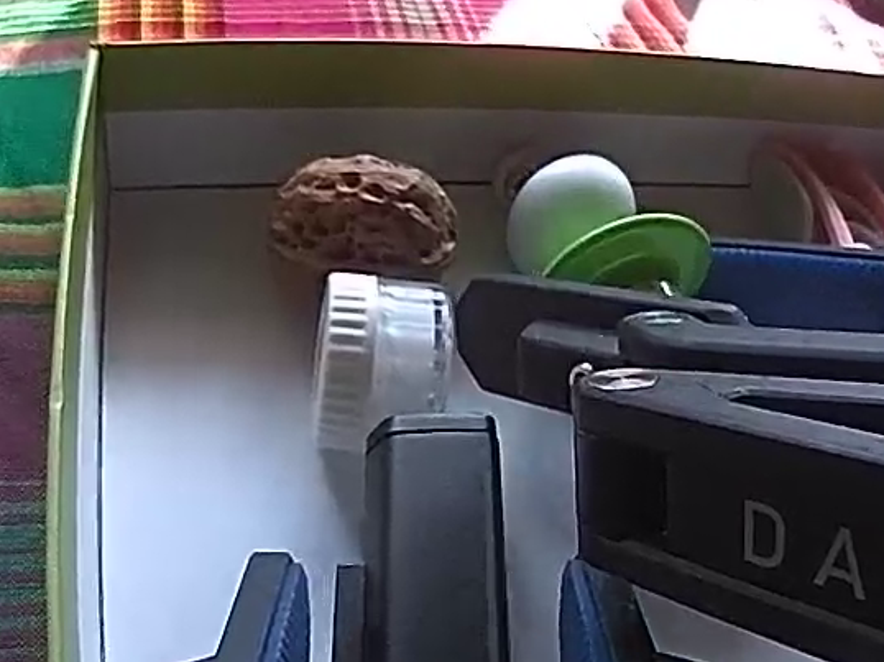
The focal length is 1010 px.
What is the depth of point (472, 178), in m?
0.20
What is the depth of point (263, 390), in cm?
16.7
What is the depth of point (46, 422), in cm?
15.7
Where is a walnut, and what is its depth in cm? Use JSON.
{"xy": [345, 211], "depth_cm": 16.0}
